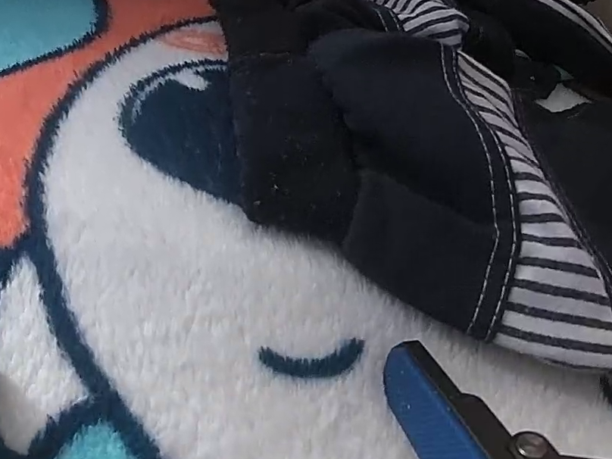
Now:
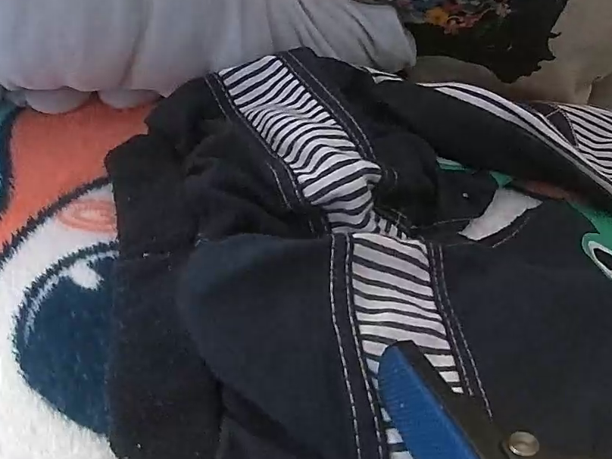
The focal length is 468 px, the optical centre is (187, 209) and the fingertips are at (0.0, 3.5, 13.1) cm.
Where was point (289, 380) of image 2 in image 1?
[427, 131]
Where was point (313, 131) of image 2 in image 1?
out of view
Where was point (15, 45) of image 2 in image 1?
out of view
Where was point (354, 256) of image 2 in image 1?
[458, 64]
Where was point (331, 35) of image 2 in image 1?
out of view
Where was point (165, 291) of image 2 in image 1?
[290, 71]
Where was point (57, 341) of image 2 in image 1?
[166, 123]
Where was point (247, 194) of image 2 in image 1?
[354, 20]
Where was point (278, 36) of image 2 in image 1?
out of view
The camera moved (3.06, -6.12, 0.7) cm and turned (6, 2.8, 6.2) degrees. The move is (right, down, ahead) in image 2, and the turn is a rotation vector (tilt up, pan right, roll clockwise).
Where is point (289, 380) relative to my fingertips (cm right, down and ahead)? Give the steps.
Same point in image 1: (427, 131)
Lens distortion: too large to triangulate
Depth by eye ≈ 11.3 cm
Right of the camera ≈ 2.6 cm
Down from the camera ≈ 4.4 cm
Offset = (right, down, depth) - fingertips = (2.6, 4.4, 11.3) - (0.0, 3.5, 13.1) = (2.6, 0.9, -1.8) cm
Would the fingertips close on that exact spot? maybe
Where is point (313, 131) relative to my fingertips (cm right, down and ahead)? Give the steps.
Same point in image 1: out of view, so can't triangulate
Depth by eye ≈ 19.0 cm
Right of the camera ≈ 5.3 cm
Down from the camera ≈ -3.3 cm
Offset = (right, down, depth) - fingertips = (5.3, -3.3, 19.0) - (0.0, 3.5, 13.1) = (5.3, -6.8, 5.9) cm
Would the fingertips close on that exact spot? no
